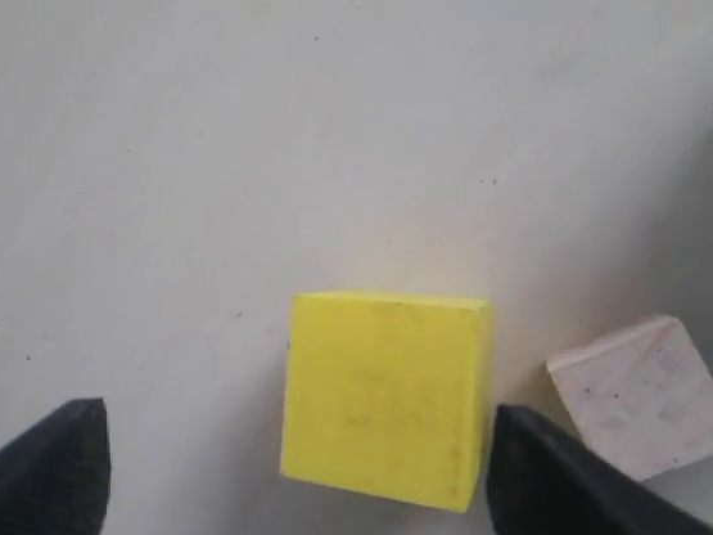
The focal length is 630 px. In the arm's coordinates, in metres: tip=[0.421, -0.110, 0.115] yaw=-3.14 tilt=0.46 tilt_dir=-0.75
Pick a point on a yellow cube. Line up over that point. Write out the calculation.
Yellow cube: at (388, 369)
Going straight down, the gripper lands at: (389, 375)
Gap right in the image ~ 0.000 m
Gap up in the image ~ 0.002 m
Image right, in the arm's axes = (cos(yaw), sin(yaw)) = (cos(-3.14), sin(-3.14)) = (-1.000, -0.002)
Image up, in the arm's axes = (-sin(yaw), cos(yaw)) = (0.002, -1.000)
Move = gap right * image right + gap up * image up = 0.000 * (-1.000, -0.002) + 0.002 * (0.002, -1.000) = (0.000, -0.002) m
Target = tip + move = (0.421, -0.110) + (0.000, -0.002) = (0.421, -0.112) m
Length of the move = sqrt(0.000**2 + (-0.002)**2) = 0.002 m
Already lined up (within 0.02 m)? 0.002 < 0.02, so yes
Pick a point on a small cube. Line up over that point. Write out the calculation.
Small cube: at (633, 389)
Going straight down, the gripper lands at: (389, 375)
Gap right in the image ~ 0.068 m
Gap up in the image ~ -0.003 m
Image right, in the arm's axes = (cos(yaw), sin(yaw)) = (cos(-3.14), sin(-3.14)) = (-1.000, -0.002)
Image up, in the arm's axes = (-sin(yaw), cos(yaw)) = (0.002, -1.000)
Move = gap right * image right + gap up * image up = 0.068 * (-1.000, -0.002) + (-0.003) * (0.002, -1.000) = (-0.068, 0.003) m
Target = tip + move = (0.421, -0.110) + (-0.068, 0.003) = (0.353, -0.107) m
Length of the move = sqrt((-0.068)**2 + 0.003**2) = 0.068 m
Already lined up (within 0.02 m)? 0.068 >= 0.02, so no
